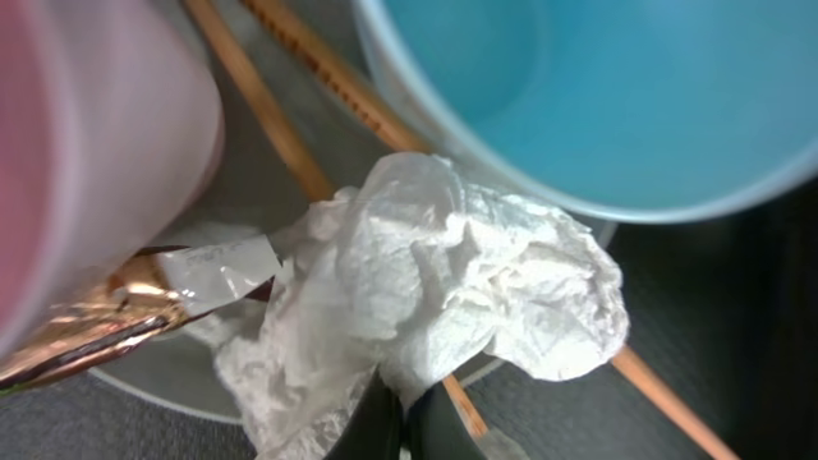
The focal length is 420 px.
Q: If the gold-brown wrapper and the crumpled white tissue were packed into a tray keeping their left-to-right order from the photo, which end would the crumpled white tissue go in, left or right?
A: right
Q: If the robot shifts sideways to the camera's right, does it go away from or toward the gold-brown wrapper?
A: away from
